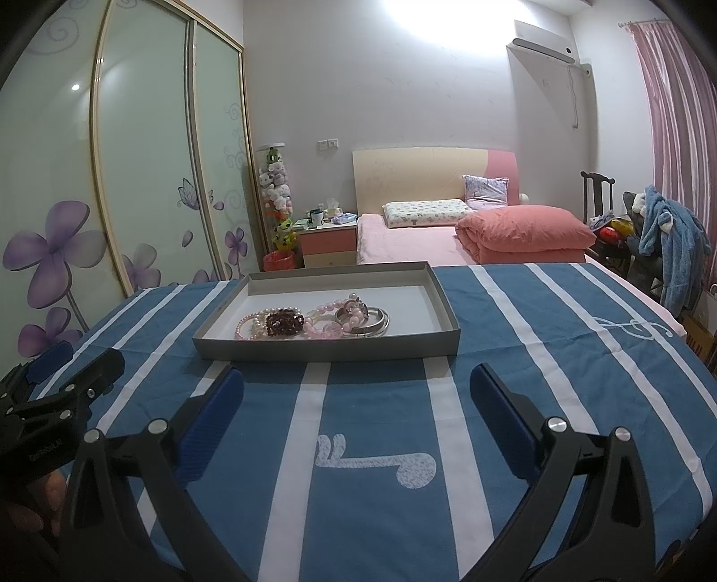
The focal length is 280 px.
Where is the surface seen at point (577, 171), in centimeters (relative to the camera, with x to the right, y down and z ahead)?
(231.0, -126.1, 197.6)

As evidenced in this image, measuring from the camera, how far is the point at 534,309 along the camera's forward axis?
349 millimetres

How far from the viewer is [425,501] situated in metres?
0.150

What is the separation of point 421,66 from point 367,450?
2.598 m

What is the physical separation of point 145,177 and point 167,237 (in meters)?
0.335

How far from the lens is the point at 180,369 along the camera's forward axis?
298 millimetres

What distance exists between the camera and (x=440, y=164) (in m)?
2.043

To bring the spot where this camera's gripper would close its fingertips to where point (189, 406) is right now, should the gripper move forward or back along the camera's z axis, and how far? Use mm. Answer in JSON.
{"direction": "back", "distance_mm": 56}

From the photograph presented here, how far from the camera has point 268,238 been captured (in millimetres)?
2351

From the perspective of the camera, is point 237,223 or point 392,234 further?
point 237,223

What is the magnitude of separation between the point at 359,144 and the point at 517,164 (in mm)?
1464

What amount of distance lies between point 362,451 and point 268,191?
85.89 inches

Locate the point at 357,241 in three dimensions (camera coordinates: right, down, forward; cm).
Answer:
(0.1, -35.0, 187.7)

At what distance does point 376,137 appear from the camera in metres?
2.021

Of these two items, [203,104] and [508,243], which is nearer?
[508,243]

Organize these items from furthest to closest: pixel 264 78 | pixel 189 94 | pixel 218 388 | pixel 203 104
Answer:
pixel 264 78, pixel 203 104, pixel 189 94, pixel 218 388

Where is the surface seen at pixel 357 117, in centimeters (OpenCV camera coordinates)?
(0.1, -144.4, 194.5)

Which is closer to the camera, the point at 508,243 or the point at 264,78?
the point at 508,243

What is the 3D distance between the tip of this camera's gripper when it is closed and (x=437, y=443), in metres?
0.128

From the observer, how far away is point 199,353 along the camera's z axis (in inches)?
12.29

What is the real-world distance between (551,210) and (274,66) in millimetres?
2394

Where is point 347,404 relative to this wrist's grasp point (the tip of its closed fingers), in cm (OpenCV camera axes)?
(-1.0, 7.0, 11.7)

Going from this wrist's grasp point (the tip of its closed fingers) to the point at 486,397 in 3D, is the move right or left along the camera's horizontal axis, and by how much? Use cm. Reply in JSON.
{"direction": "right", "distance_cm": 4.8}

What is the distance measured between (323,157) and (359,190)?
41.8 cm

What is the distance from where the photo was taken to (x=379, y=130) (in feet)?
6.547

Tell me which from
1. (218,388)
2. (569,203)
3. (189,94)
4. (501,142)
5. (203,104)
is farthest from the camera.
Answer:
(569,203)

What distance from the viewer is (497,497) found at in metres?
0.139
